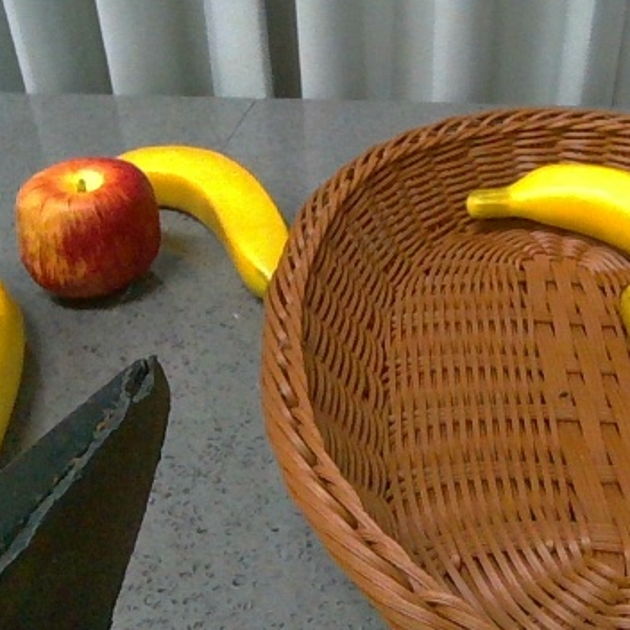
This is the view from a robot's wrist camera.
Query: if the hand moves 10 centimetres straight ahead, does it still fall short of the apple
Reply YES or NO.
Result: YES
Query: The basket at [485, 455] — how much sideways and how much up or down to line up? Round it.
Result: 3 centimetres right; 15 centimetres down
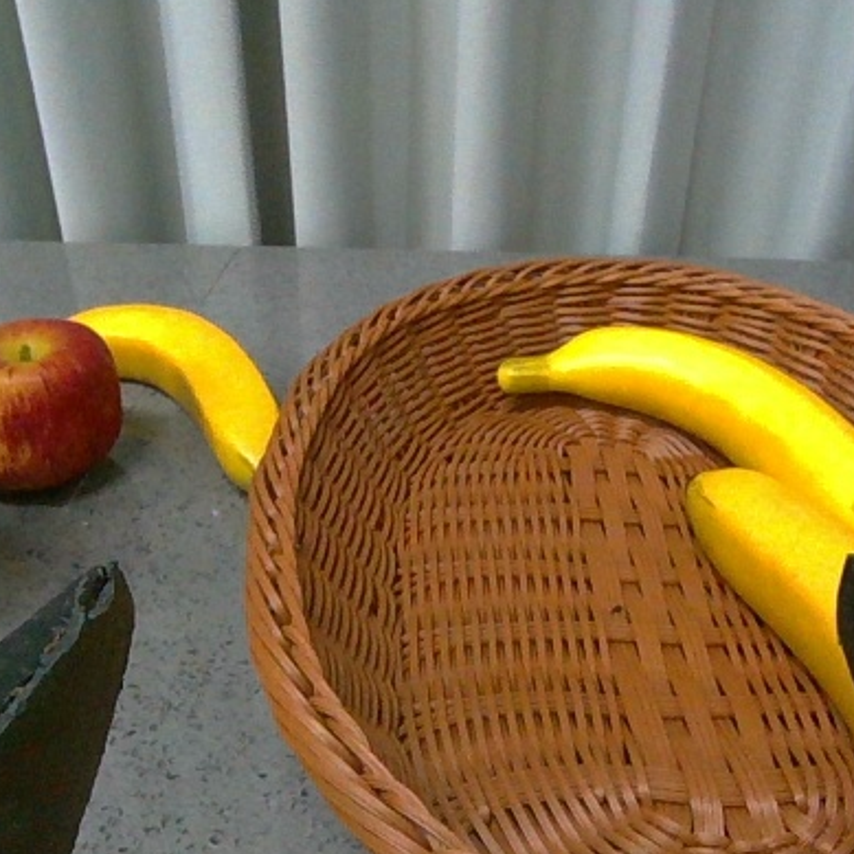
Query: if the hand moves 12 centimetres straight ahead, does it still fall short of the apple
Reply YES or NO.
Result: YES
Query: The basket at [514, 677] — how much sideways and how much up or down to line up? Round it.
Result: 3 centimetres right; 15 centimetres down
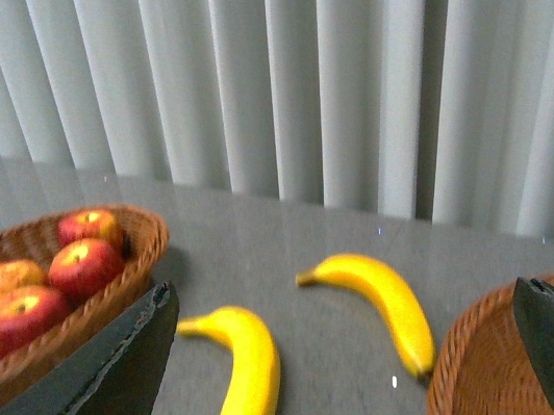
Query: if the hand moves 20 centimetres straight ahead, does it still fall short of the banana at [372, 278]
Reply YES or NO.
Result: YES
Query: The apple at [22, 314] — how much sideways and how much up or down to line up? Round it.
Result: 25 centimetres left; 20 centimetres down
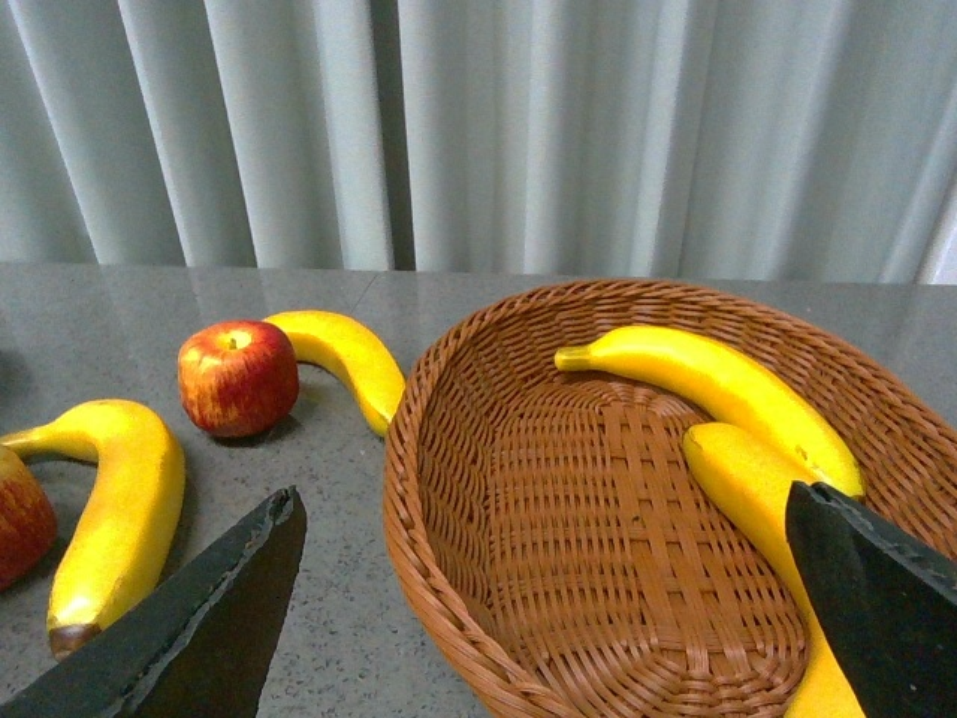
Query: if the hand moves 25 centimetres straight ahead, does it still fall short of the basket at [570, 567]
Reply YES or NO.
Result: NO
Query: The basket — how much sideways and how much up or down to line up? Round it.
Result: 3 centimetres right; 15 centimetres down
